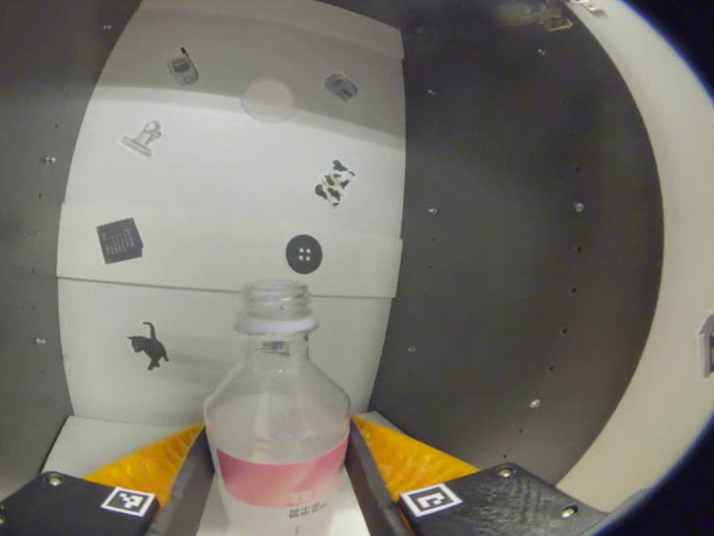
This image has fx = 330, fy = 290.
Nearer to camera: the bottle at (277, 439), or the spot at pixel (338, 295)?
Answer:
the bottle at (277, 439)
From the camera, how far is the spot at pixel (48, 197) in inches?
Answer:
approx. 6.4 in
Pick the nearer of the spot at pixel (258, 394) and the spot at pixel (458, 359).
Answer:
the spot at pixel (258, 394)
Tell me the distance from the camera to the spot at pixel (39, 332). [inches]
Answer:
approx. 6.3 in
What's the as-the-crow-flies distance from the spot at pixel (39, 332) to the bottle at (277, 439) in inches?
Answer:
approx. 9.4 in
